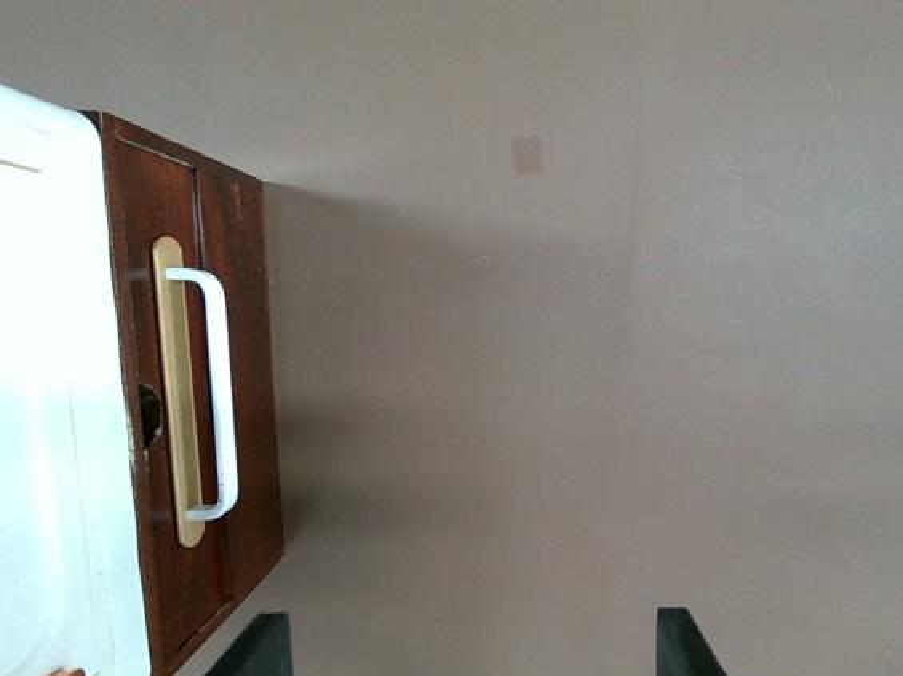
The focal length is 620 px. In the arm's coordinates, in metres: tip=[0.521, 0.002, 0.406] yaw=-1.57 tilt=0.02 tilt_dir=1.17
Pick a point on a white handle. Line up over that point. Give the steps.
White handle: pixel (211, 286)
Going straight down, the gripper lands at: (508, 380)
Error right in the picture ≈ -0.187 m
Error up in the picture ≈ 0.083 m
Picture right, in the arm's axes = (cos(yaw), sin(yaw)) = (cos(-1.57), sin(-1.57)) = (0.001, -1.000)
Picture up, in the arm's axes = (-sin(yaw), cos(yaw)) = (1.000, 0.001)
Move = error right × picture right + error up × picture up = -0.187 × (0.001, -1.000) + 0.083 × (1.000, 0.001) = (0.083, 0.187) m
Target = tip + move = (0.521, 0.002) + (0.083, 0.187) = (0.604, 0.189) m
Distance to move = √(0.083² + 0.187²) = 0.205 m
Lined up before moving (within 0.02 m)? 0.205 ≥ 0.02, so no
